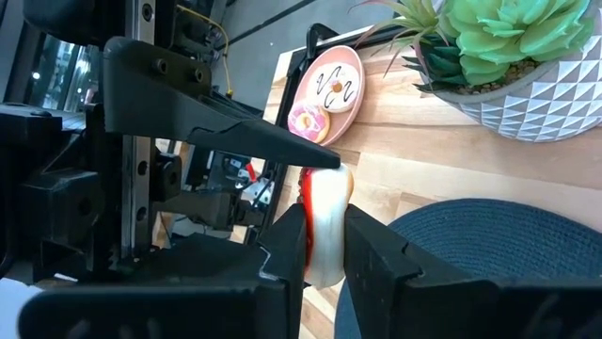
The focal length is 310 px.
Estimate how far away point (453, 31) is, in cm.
22.0
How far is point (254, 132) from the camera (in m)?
0.105
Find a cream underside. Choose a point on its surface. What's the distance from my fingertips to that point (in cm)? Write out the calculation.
Where the fingertips would meet: pixel (328, 220), depth ≈ 10.9 cm
Cream underside: pixel (331, 212), depth ≈ 9.9 cm
Forward = object depth − fingertip depth = 9.9 − 10.9 = -1.0 cm
Right of the fingertips ≈ 0.0 cm
Down from the fingertips ≈ -0.4 cm
Distance = √(forward² + right² + down²) = √((-1.0)² + 0.0² + (-0.4)²) = 1.1 cm
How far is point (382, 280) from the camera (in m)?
0.068
